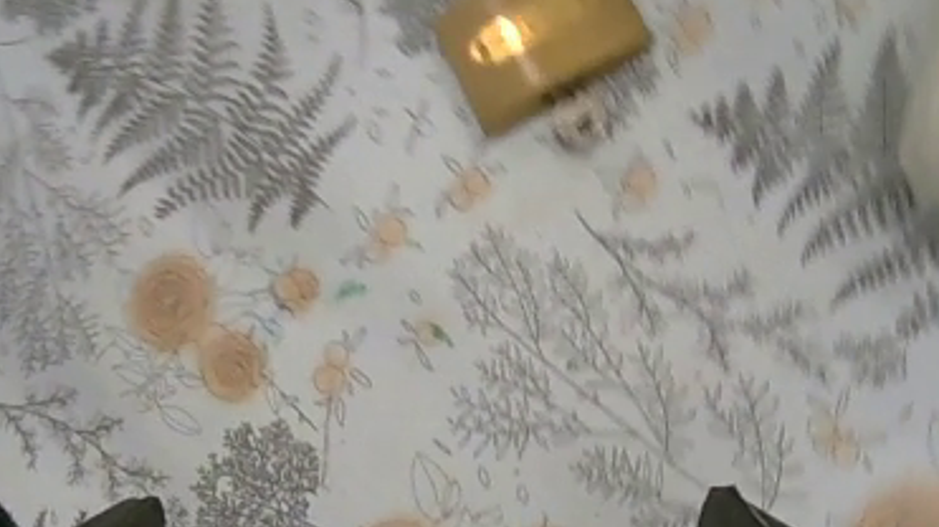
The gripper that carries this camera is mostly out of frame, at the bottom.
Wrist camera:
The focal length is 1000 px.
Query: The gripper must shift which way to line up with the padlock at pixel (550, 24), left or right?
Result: The padlock at pixel (550, 24)? right.
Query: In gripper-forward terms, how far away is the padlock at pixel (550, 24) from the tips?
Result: That'd be 243 mm.
